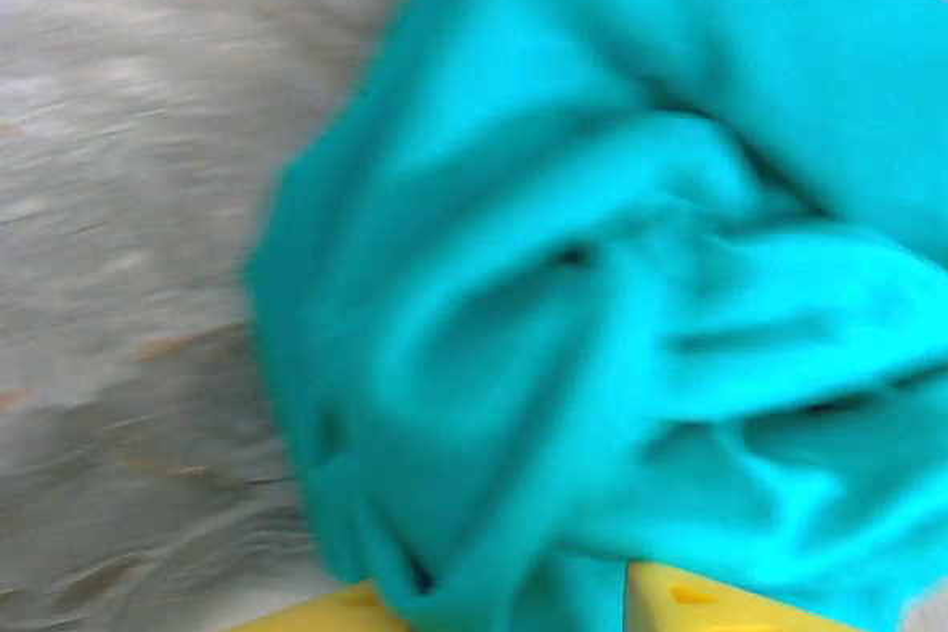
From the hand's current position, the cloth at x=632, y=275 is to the right.
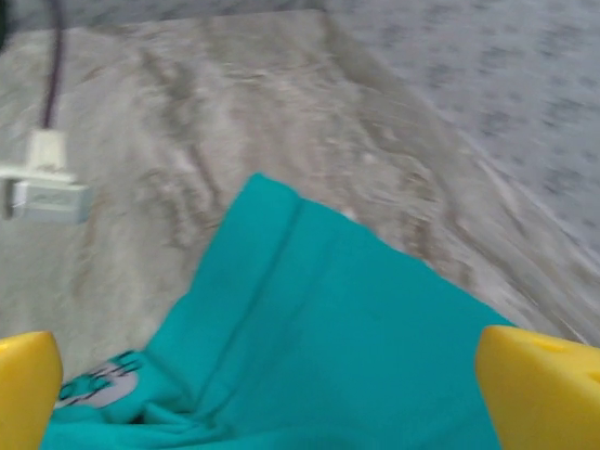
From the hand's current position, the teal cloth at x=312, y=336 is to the right.
